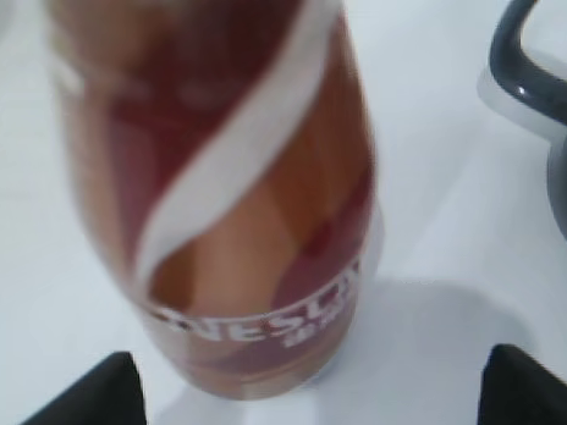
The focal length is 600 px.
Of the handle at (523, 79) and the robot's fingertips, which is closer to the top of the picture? the handle at (523, 79)
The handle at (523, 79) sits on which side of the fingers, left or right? right
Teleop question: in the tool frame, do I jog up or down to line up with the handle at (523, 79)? up
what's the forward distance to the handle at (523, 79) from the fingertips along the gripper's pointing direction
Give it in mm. 139
